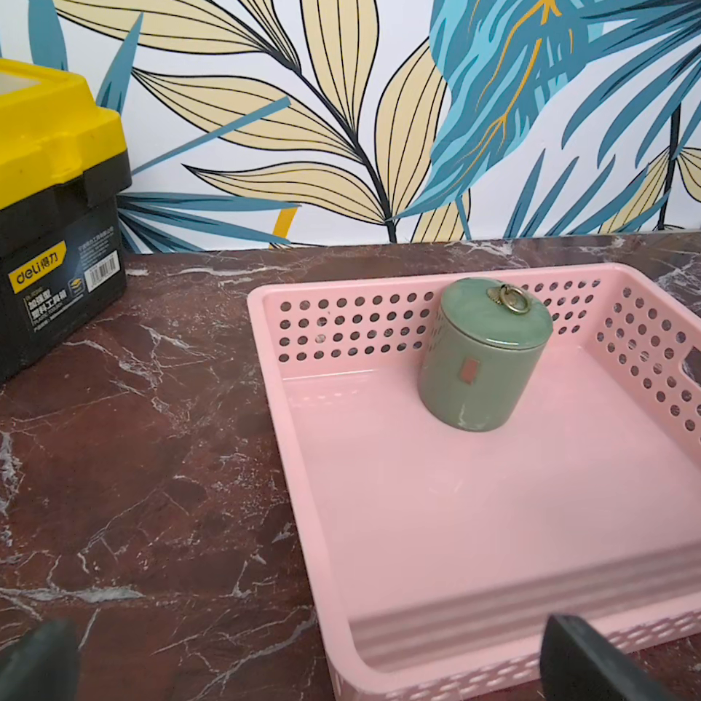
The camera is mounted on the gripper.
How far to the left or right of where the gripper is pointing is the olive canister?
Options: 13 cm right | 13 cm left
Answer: 13 cm right
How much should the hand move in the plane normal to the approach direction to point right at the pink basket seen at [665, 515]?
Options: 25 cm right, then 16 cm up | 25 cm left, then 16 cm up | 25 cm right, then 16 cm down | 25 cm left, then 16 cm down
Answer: 25 cm right, then 16 cm down
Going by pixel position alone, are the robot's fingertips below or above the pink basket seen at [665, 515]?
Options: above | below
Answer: below
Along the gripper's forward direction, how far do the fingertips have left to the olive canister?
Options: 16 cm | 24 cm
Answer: 24 cm
